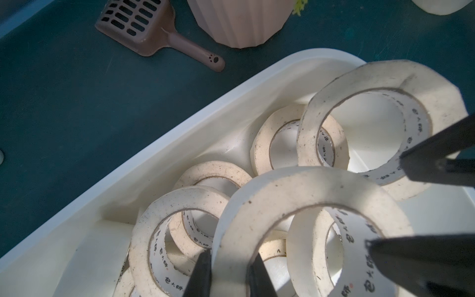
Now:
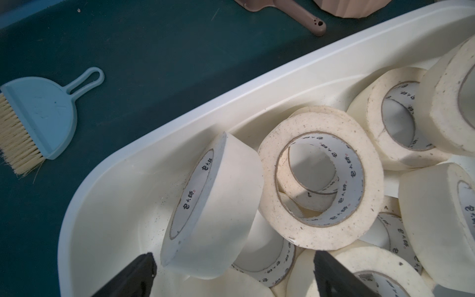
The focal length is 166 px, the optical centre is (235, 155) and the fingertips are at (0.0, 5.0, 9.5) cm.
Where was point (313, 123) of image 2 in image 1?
[179, 201]
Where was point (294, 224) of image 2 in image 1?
out of view
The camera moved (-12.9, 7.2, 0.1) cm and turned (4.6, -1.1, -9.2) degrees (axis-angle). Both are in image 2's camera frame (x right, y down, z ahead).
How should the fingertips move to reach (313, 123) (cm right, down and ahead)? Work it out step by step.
Match in image 1: (179, 201)
Lens distortion: small
With the camera's turn undone = (179, 201) rotated by (-4.6, 1.1, 9.2) degrees = (173, 206)
Parallax in x = 173 − 313 = -140 px
Pixels from centre = 173 − 235 = -62 px
Depth = (focal length × move right − pixels from centre × move ahead) ÷ parallax = (166 × (-12.9) − (-62) × 0.1) ÷ (-140) = (-2141.4 − (-6.2)) ÷ (-140) = -2135.2 ÷ (-140) = 15.3 cm
Right of the camera ≈ 7.1 cm
Down from the camera ≈ -2.7 cm
From the fingertips = (right, down, depth) − fingertips = (7.1, -2.7, 15.3) − (0.0, 5.0, 9.5) = (7.1, -7.7, 5.8) cm
Between the fingers? no
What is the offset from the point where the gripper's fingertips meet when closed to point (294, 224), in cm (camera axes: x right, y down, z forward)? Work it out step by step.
Match in image 1: out of view, so can't triangulate
Depth ≈ 14.2 cm
Right of the camera ≈ 5.0 cm
Down from the camera ≈ 5.5 cm
From the fingertips = (right, down, depth) − fingertips = (5.0, 5.5, 14.2) − (0.0, 5.0, 9.5) = (5.0, 0.5, 4.7) cm
Between the fingers? no
